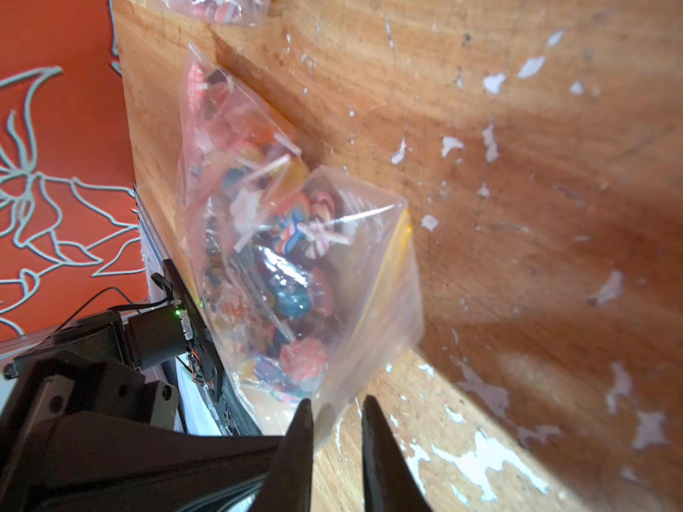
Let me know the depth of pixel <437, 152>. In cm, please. It's roughly 8.8 centimeters from the lens.
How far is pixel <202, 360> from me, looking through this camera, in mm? Around 350 millimeters.
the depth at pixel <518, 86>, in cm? That's 6.9 centimeters.
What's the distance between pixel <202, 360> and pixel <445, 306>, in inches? Looks like 13.4 inches.
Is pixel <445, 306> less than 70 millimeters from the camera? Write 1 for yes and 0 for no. 0
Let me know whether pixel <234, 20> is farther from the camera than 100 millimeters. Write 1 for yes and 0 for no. 1
